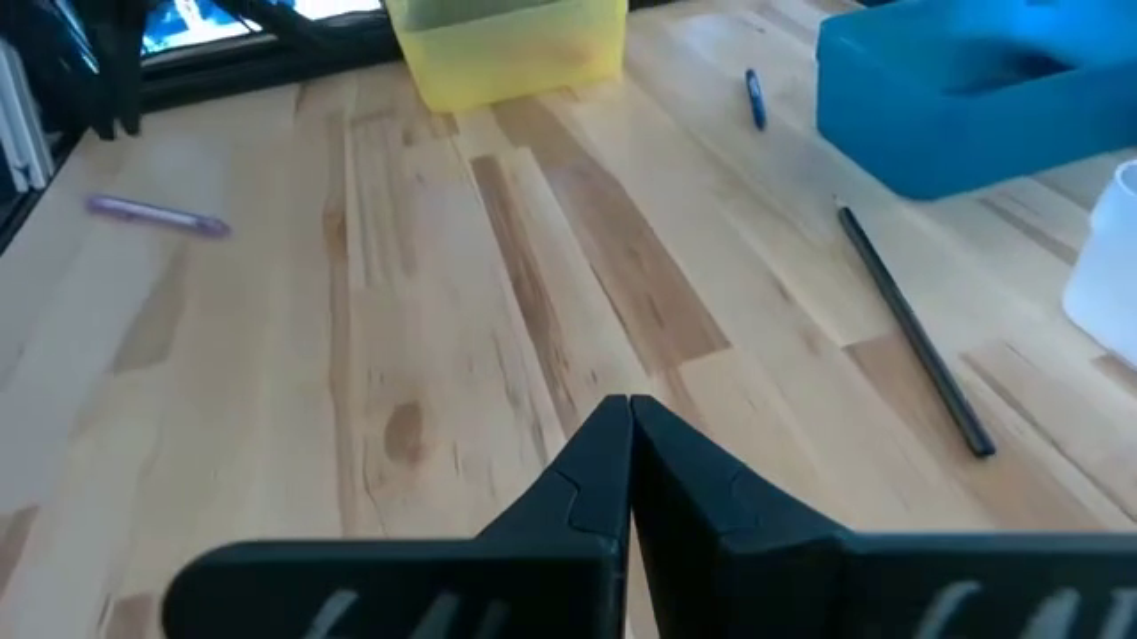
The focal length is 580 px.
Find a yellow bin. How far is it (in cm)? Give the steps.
Position in the image: (491, 50)
Edge pixels: (405, 55), (620, 55)
Apparent span = 620 - 405 = 215 px
Physical span ~ 17.3 cm
Distance = focal length * physical span / apparent span = 580 * 17.3 / 215 = 46.7 cm
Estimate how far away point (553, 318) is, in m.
0.291
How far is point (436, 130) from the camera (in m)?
0.447
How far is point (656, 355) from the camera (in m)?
0.267
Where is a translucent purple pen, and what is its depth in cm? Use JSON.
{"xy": [103, 205], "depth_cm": 40.5}
